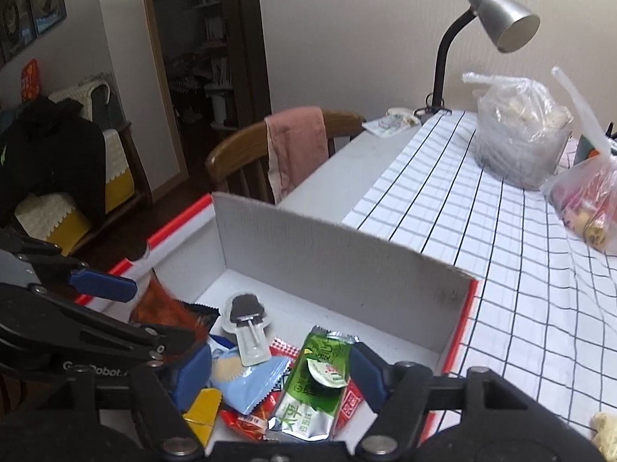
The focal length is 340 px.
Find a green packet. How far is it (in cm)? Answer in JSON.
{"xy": [307, 412], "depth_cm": 22.4}
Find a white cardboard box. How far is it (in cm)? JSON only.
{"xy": [314, 273], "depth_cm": 34.0}
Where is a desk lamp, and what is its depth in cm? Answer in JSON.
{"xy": [511, 26], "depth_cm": 40.9}
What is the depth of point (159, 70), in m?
1.703
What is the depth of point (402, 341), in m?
0.319
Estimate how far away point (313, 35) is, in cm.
90.5
